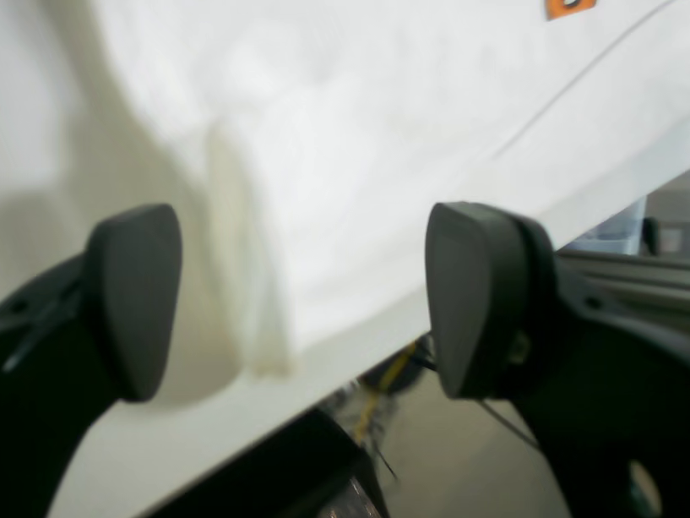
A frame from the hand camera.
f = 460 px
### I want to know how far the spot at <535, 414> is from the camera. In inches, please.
Depth: 3.3 in.

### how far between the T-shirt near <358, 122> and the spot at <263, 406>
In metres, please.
~0.143 m

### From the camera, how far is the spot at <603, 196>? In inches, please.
The depth is 12.5 in.

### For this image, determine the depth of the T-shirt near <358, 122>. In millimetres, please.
It's about 223 mm away.

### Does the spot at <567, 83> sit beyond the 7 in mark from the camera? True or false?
True.

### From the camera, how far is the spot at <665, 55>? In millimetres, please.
330 mm, roughly.

